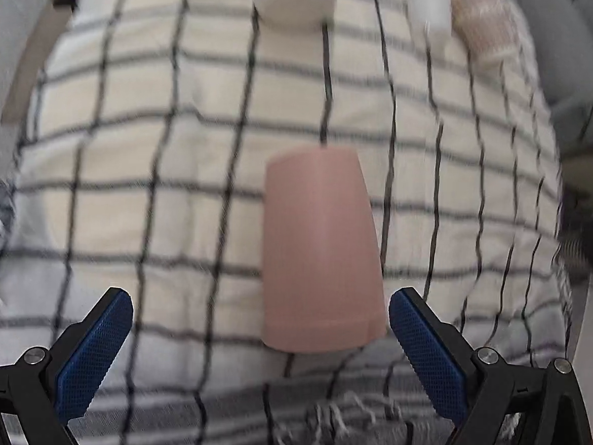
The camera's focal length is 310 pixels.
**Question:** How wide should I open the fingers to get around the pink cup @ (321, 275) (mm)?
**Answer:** 66

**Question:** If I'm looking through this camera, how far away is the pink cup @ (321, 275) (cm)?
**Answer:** 15.5

